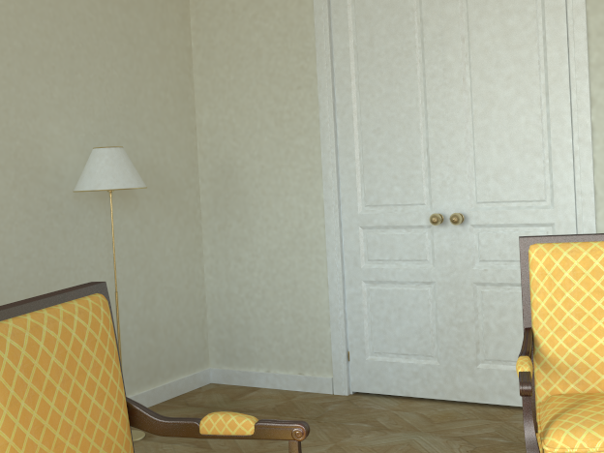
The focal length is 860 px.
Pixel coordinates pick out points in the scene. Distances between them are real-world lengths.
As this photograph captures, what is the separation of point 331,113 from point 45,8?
5.62 feet

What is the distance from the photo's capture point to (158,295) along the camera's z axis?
5384 mm

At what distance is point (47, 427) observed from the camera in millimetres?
2008

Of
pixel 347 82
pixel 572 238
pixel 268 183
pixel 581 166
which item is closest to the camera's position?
pixel 572 238

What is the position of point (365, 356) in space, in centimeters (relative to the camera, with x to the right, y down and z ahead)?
(38, 78, 519)

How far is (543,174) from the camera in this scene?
4.53 metres

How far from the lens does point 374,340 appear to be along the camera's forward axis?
5.16 m

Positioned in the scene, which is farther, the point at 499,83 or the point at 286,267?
the point at 286,267

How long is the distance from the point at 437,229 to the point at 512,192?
1.61 ft

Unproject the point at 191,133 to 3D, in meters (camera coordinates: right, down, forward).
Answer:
(-0.73, -0.62, 5.67)

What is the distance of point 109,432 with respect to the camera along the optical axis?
7.39ft

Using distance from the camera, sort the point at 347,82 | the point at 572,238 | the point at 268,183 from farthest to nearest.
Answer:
the point at 268,183
the point at 347,82
the point at 572,238

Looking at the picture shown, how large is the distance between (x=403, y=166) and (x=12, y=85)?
7.11 feet

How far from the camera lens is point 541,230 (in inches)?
180

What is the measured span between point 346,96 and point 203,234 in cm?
139

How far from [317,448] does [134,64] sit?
252 cm

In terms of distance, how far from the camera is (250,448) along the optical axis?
4.36 meters

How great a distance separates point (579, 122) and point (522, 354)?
1890 millimetres

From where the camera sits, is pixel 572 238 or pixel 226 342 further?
pixel 226 342

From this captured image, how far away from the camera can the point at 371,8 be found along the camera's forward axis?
4.99 m

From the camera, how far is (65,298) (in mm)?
2222

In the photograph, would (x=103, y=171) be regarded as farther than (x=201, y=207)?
No

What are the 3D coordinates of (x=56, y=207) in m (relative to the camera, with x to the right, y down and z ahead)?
(-1.32, -0.10, 4.70)
